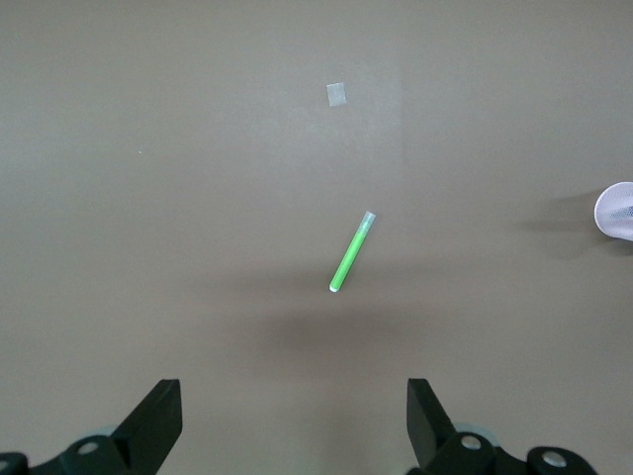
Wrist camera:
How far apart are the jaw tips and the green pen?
~41.1 cm.

